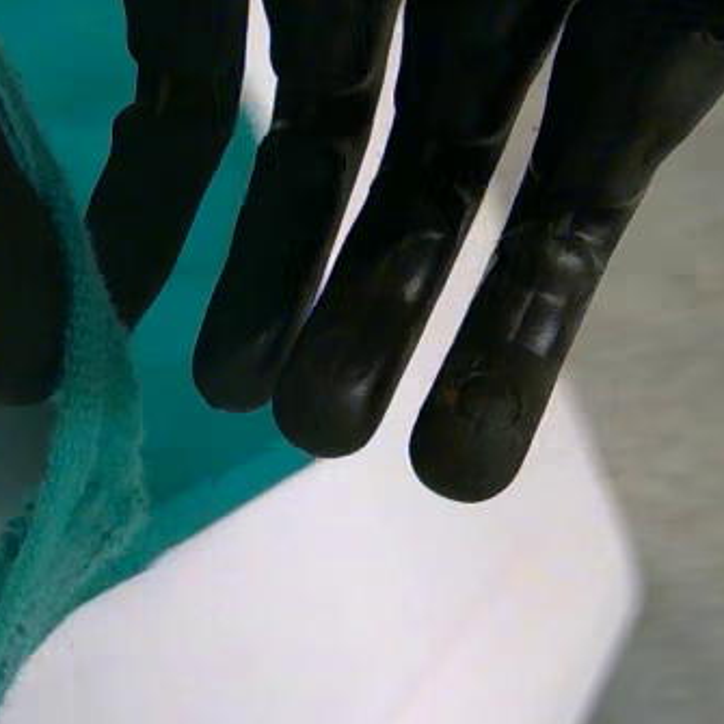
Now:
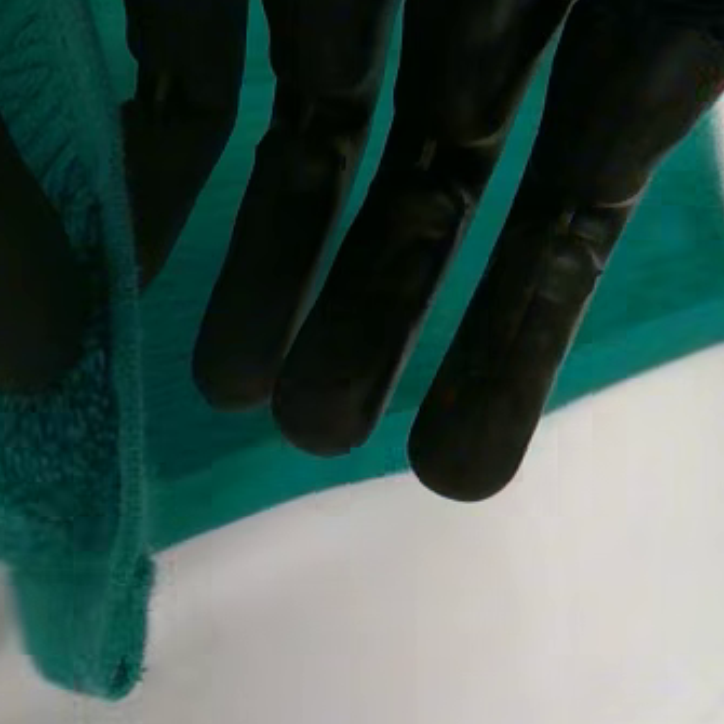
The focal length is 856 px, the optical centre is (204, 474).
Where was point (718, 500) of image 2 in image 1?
[297, 609]
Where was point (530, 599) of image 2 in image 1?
out of view
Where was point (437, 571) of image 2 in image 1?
out of view
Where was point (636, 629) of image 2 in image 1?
out of view
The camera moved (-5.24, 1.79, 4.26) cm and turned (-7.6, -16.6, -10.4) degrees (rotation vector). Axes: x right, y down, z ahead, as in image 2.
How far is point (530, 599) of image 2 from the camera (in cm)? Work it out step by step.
In image 1: out of view, so can't triangulate
Depth by eye: about 27.6 cm
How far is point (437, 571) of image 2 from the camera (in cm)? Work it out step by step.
In image 1: out of view, so can't triangulate
Depth by eye: about 25.7 cm
